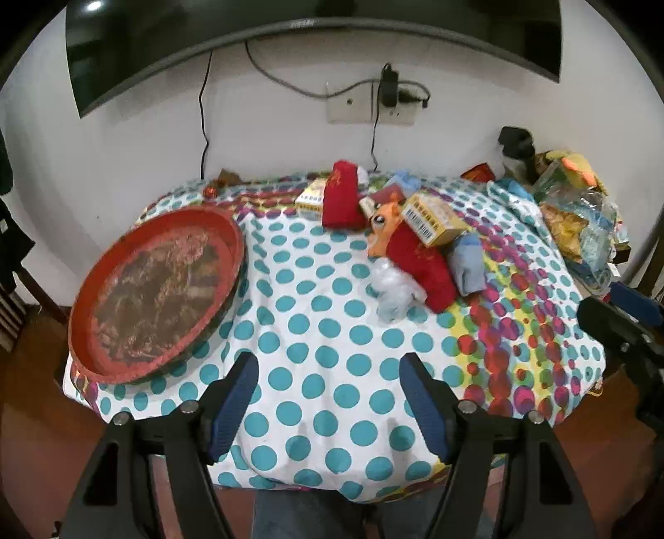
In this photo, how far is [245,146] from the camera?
1.502 feet

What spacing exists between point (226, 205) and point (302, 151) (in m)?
0.191

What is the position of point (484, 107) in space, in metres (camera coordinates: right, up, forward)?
(0.329, 0.374, 0.357)

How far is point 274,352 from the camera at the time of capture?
0.255m

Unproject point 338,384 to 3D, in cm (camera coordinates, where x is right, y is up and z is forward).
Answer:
(1.1, -9.4, 23.1)

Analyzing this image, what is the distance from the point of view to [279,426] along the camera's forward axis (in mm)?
206

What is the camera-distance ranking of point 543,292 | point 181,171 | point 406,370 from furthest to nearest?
1. point 181,171
2. point 543,292
3. point 406,370

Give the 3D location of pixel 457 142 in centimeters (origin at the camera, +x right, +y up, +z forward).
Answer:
(28.0, 30.9, 43.4)

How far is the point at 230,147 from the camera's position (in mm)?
455

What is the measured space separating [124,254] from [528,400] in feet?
2.172

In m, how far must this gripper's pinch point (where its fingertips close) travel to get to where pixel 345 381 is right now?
0.119

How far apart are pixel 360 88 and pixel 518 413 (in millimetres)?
546

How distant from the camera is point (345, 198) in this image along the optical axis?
1.140 feet

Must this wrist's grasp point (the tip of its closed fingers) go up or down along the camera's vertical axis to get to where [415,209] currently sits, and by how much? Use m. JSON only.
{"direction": "up", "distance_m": 0.117}

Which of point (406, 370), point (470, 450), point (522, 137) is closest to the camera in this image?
point (470, 450)

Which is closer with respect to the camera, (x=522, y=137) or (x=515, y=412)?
(x=515, y=412)

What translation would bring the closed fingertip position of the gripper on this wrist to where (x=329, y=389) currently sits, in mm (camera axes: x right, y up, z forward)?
(2, -64, 98)

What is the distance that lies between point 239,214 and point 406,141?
0.364m

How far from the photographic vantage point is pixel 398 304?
10.43 inches

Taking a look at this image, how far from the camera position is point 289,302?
0.975 feet

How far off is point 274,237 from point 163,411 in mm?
287

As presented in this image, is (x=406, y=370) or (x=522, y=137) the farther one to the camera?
(x=522, y=137)

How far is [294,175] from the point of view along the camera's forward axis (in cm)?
50.8

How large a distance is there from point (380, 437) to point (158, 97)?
2.241 ft

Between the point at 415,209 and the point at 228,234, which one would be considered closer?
the point at 415,209

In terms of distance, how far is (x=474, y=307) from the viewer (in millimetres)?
277

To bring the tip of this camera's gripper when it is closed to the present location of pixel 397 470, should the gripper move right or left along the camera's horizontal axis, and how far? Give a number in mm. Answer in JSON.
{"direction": "right", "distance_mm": 61}
